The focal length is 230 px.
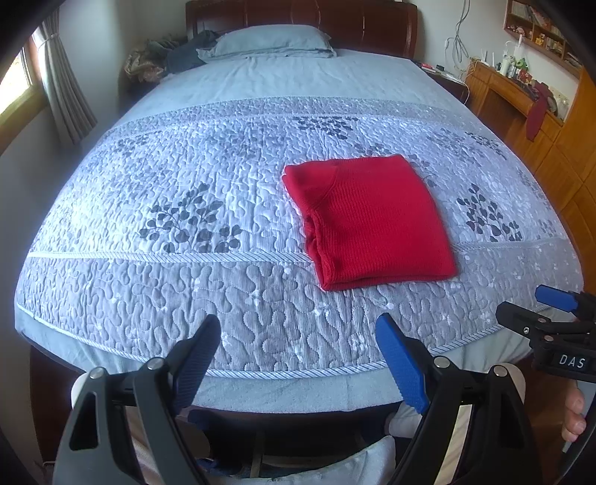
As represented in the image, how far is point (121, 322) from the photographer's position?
256 mm

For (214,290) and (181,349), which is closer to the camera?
(181,349)

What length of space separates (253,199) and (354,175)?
0.18 metres

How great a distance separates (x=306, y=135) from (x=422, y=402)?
0.59 meters

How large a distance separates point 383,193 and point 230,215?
25.8 centimetres

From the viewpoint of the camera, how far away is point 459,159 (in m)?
0.46

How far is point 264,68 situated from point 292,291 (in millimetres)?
1139

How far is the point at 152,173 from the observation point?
1.479ft

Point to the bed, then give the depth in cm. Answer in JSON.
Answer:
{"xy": [261, 328], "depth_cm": 27.2}

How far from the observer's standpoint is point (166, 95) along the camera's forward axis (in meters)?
0.76

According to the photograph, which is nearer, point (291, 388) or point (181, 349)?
point (181, 349)

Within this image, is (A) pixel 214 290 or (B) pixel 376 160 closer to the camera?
(A) pixel 214 290

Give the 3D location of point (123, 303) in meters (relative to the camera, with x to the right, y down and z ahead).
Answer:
(-0.264, 0.076, 0.268)

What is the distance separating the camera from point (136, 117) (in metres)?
0.66

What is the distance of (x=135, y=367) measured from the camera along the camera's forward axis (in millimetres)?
240

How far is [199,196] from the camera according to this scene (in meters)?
0.40

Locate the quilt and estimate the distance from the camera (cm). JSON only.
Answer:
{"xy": [168, 179], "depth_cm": 43.8}

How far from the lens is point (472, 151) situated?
486 mm

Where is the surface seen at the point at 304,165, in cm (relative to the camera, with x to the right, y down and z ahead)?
(1.4, -16.6, 40.7)
